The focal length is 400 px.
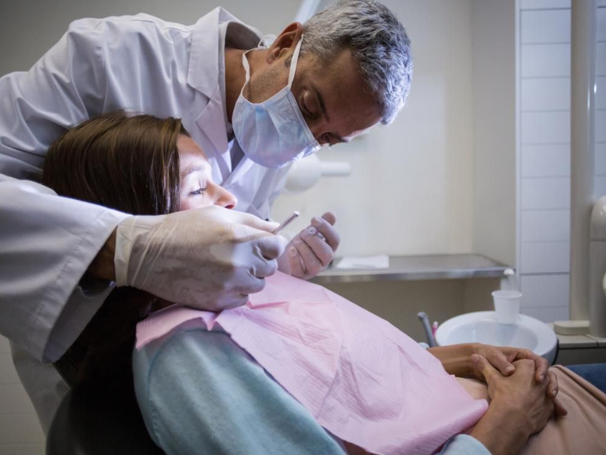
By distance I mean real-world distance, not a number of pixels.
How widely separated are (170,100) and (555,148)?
6.00ft

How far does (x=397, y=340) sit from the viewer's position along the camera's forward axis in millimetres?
901

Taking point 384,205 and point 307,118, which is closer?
point 307,118

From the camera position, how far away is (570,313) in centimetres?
148

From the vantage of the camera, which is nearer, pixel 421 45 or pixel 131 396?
pixel 131 396

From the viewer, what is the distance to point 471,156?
2.39 m

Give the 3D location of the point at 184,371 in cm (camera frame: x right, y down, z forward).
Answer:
(-17, 20, 56)

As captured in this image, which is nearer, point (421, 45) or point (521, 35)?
point (521, 35)

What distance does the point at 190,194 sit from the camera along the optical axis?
0.83m

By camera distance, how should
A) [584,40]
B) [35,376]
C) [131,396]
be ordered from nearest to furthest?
[131,396] → [35,376] → [584,40]

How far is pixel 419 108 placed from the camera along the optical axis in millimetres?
2346

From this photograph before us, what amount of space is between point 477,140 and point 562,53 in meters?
0.56

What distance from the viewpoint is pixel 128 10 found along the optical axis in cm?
225

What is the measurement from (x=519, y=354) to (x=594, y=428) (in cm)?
21

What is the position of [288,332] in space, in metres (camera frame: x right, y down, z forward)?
(-0.03, 0.19, 0.73)

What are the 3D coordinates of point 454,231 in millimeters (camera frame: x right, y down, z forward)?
(921, 23, 2447)

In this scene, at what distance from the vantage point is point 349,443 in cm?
66

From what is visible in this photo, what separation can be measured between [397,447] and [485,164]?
196 centimetres

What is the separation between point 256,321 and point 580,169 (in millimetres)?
1287

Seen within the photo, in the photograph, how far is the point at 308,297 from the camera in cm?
92

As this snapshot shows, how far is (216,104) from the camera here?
115 centimetres

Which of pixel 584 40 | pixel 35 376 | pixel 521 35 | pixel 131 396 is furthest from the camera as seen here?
pixel 521 35

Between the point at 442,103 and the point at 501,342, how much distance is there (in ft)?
4.79
